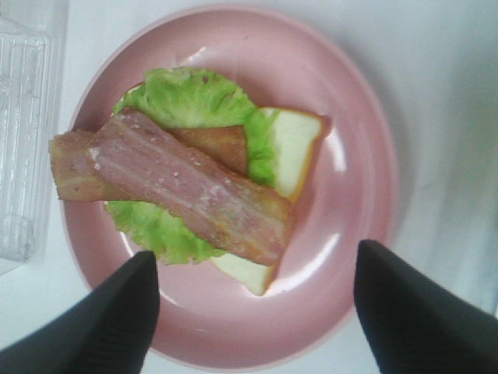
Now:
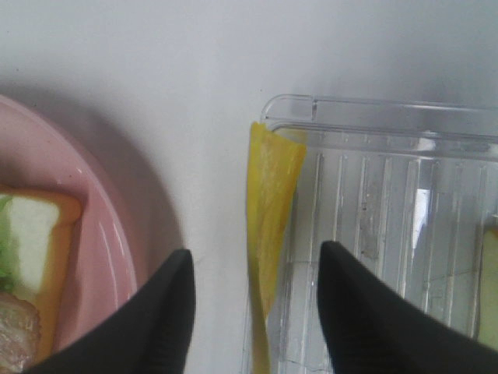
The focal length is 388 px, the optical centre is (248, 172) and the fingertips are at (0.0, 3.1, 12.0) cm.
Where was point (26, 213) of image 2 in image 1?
[291, 126]
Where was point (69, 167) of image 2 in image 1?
[321, 92]
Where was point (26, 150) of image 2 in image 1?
[280, 75]
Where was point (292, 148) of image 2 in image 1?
out of view
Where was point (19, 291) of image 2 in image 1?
[278, 190]
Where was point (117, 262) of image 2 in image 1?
[355, 178]
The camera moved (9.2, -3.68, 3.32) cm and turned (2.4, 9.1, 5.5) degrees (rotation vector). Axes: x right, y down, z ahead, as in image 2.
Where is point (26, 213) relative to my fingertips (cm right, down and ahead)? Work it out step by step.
Match in image 1: (291, 126)
Lens distortion: small
Without the rotation = (291, 126) rotated by (-2.4, -9.1, -5.5) degrees = (225, 142)
Shift in x = 225 − 26 = 199 px
Pixels from centre = 225 − 248 = -23 px
Depth = (focal length × move right − pixels from centre × move ahead) / shift = (388 × 9.2 − (-23) × 3.32) / 199 = (3569.6 − (-76.36)) / 199 = 3645.96 / 199 = 18.3 cm
Right of the camera ≈ -10.3 cm
Down from the camera ≈ 1.9 cm
From the fingertips = (right, down, depth) − fingertips = (-10.3, 1.9, 18.3) − (0.0, 3.1, 12.0) = (-10.3, -1.2, 6.3) cm
Would the fingertips close on that exact spot? no
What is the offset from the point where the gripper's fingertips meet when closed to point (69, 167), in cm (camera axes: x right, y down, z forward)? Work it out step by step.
Match in image 1: (321, 92)
Lens distortion: small
Without the rotation = (321, 92) rotated by (-2.4, -9.1, -5.5) degrees = (251, 106)
Shift in x = 251 − 69 = 182 px
Pixels from centre = 251 − 248 = 3 px
Depth = (focal length × move right − pixels from centre × move ahead) / shift = (388 × 9.2 − 3 × 3.32) / 182 = (3569.6 − 9.96) / 182 = 3559.64 / 182 = 19.6 cm
Right of the camera = (x − centre x) × depth / focal length = (69 − 248) × 19.6 / 388 = -9.0 cm
Down from the camera = (y − centre y) × depth / focal length = (167 − 172) × 19.6 / 388 = -0.3 cm
From the fingertips = (right, down, depth) − fingertips = (-9.0, -0.3, 19.6) − (0.0, 3.1, 12.0) = (-9.0, -3.4, 7.6) cm
Would the fingertips close on that exact spot? no
